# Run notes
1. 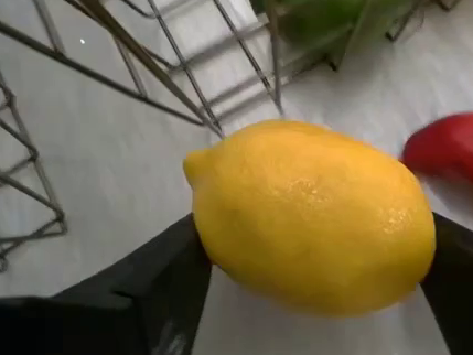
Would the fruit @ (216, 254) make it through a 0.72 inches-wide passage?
No.
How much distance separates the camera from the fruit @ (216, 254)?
3.4 inches.
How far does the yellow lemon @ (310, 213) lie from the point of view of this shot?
3.1 inches.
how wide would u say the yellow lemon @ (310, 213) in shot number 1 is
1.8 inches.
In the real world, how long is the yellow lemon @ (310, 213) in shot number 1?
2.7 inches.
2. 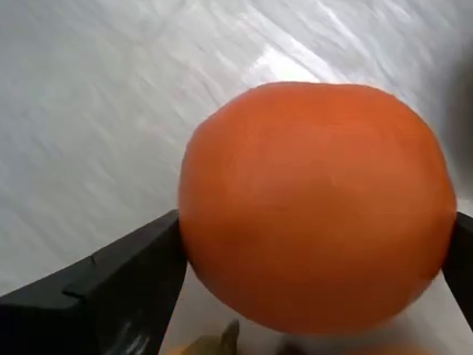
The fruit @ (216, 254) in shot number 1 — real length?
2.7 inches.
